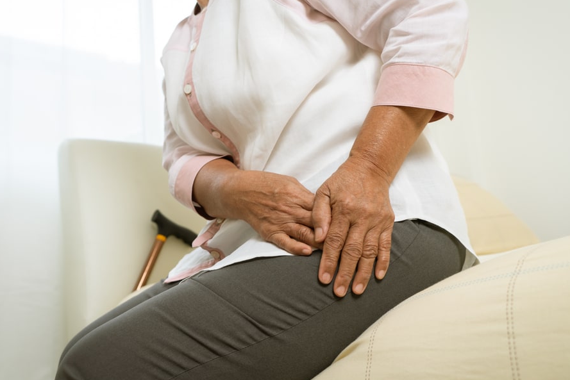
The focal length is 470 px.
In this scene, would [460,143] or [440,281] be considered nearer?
[440,281]

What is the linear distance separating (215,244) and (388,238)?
374 millimetres

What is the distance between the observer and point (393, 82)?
2.30 ft

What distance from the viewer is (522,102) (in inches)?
84.9

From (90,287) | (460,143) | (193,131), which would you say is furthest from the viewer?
(460,143)

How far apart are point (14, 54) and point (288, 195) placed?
4.81 ft

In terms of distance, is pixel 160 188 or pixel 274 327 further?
pixel 160 188

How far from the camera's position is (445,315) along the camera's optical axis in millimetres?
513

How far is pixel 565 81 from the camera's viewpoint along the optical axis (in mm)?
1989

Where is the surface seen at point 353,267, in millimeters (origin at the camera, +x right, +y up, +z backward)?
(90, -101, -621)

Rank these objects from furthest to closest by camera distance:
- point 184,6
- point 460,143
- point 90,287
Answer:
point 460,143, point 184,6, point 90,287

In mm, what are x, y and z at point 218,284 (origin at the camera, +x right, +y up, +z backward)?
(-88, -124, -623)

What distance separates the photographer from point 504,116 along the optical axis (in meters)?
2.26

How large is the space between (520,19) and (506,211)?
0.89m

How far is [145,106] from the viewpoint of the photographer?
6.47ft

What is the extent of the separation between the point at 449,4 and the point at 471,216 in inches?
50.1

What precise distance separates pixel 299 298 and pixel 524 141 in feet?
6.39

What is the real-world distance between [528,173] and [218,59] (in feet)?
5.98

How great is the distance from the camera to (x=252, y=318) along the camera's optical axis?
59cm

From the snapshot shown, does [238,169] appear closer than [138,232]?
Yes

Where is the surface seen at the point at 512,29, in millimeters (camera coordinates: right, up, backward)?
(1046, 737, -2164)

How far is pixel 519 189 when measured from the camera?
2246mm

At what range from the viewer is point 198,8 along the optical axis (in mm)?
1144
